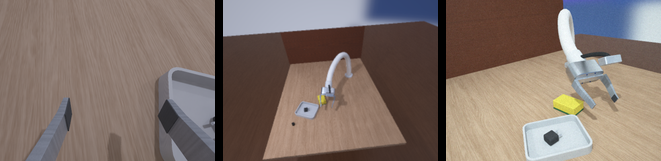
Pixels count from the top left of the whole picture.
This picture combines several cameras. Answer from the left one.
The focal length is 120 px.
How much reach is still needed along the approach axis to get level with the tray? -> 5.8 centimeters.
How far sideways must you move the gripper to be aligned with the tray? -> 14.6 centimeters to the right.
